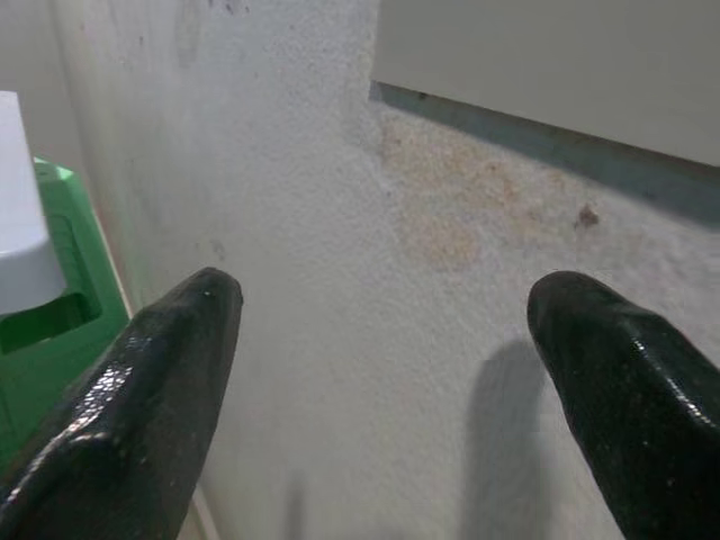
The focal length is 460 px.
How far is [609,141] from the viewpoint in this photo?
98mm

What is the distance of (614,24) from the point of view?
0.089 metres

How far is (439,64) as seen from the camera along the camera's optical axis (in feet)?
0.433

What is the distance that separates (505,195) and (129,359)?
0.322 ft

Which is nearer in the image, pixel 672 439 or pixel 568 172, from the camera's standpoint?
pixel 672 439

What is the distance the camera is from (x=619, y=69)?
9.1cm

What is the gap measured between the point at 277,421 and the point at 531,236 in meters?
0.272

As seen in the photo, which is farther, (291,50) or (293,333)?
(293,333)

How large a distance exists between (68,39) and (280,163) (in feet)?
2.981

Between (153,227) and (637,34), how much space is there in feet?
1.993

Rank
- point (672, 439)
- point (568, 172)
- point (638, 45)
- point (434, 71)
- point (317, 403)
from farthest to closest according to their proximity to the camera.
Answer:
point (317, 403)
point (434, 71)
point (568, 172)
point (638, 45)
point (672, 439)

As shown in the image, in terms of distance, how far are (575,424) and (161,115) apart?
47.7 cm

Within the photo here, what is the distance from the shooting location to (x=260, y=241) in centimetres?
29.0

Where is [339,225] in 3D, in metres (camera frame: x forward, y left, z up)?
(0.200, 0.009, 0.017)

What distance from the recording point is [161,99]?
1.454ft

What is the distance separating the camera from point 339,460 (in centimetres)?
25.5

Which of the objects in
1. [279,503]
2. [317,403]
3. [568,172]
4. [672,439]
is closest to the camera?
[672,439]

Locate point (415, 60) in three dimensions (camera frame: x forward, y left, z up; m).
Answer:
(0.139, -0.017, 0.063)

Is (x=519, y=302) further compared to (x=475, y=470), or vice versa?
(x=475, y=470)

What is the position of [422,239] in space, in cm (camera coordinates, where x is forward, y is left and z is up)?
(15.4, -2.1, 0.9)

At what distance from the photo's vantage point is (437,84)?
0.437 ft

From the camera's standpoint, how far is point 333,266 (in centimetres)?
21.2
